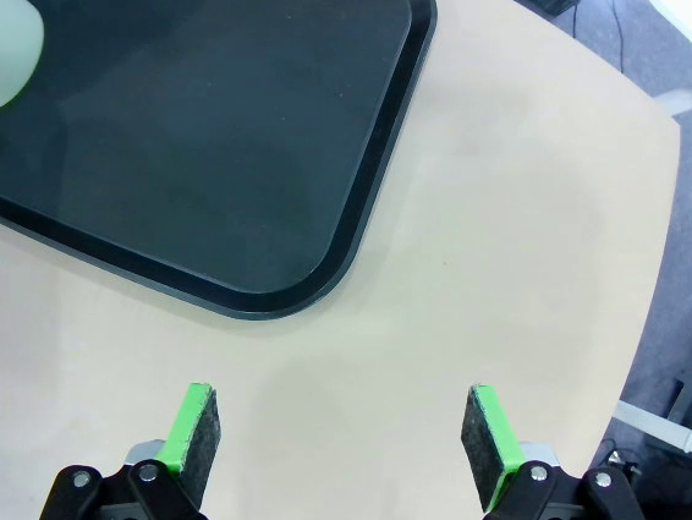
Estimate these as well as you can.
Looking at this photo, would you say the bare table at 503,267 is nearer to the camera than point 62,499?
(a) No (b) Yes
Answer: a
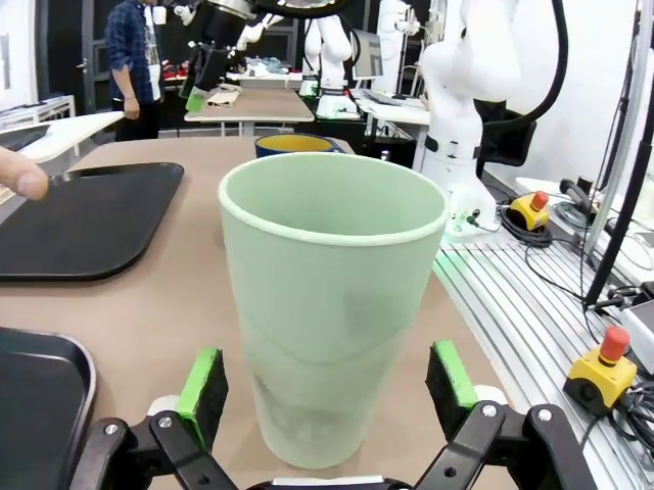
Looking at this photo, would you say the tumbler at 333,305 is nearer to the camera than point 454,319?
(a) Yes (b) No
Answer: a
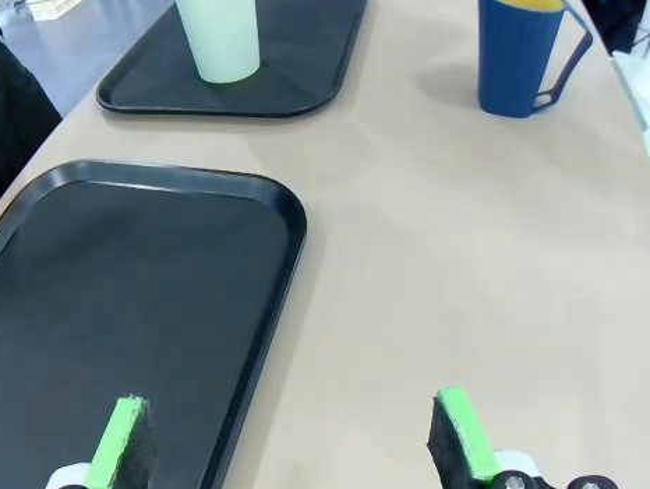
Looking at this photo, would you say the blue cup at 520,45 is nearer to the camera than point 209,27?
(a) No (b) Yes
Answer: b
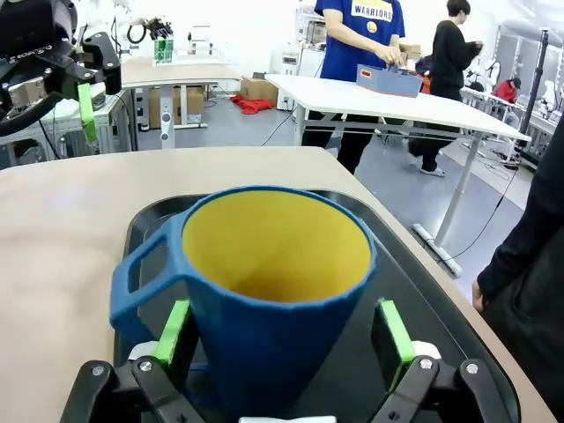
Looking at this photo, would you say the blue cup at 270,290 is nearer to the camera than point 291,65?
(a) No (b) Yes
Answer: b
